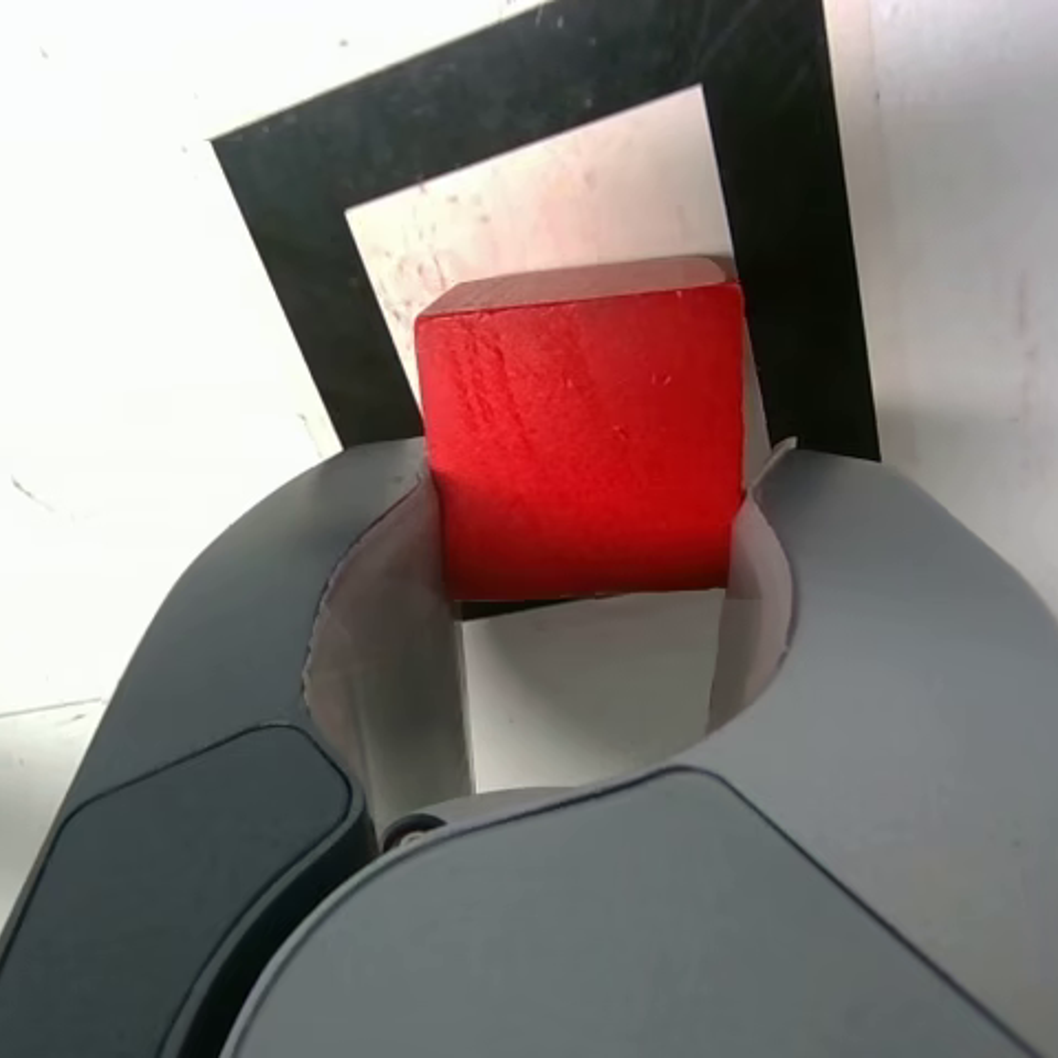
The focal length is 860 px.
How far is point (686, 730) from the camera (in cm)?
19.5
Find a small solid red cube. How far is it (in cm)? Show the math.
Location: (578, 386)
Opposite edges: (428, 444), (740, 418)
Size in the image = √((740 - 428)² + (444 - 418)²) = 313 px
True size ≈ 4.0 cm
Depth = focal length · true size / size in the image = 860 · 4.0 / 313 = 11.0 cm
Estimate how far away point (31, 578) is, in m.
0.206
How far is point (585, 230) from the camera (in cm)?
14.4
